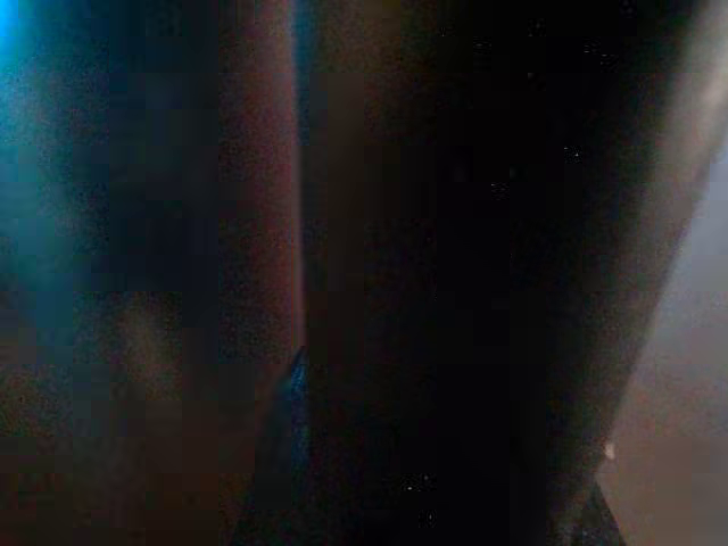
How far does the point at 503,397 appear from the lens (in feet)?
0.302

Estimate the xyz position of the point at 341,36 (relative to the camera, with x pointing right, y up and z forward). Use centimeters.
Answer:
(-0.4, 3.8, 7.6)

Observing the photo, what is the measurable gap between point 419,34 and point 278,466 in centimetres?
6.2

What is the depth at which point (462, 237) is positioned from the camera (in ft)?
0.229

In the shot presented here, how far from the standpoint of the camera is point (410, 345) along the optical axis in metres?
0.077

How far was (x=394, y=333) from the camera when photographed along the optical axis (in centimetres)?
6.9

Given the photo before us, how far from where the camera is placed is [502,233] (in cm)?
7.6

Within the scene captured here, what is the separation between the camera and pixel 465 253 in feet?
0.235

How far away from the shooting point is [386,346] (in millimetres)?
69

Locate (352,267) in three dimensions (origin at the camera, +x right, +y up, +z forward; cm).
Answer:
(-0.2, 0.0, 7.2)

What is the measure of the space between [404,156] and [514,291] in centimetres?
2.9

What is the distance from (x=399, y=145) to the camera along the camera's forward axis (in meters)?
0.065

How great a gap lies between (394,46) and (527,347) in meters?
0.054

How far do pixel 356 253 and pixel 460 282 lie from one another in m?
0.018

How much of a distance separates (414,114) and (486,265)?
0.027 m

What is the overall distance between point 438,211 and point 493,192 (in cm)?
4.1

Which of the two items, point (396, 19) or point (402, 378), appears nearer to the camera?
point (396, 19)

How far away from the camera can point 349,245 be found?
0.241 feet

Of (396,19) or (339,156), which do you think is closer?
(396,19)

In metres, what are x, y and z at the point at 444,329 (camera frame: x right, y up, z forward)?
(0.013, -0.010, 0.075)

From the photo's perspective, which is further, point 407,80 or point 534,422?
point 534,422
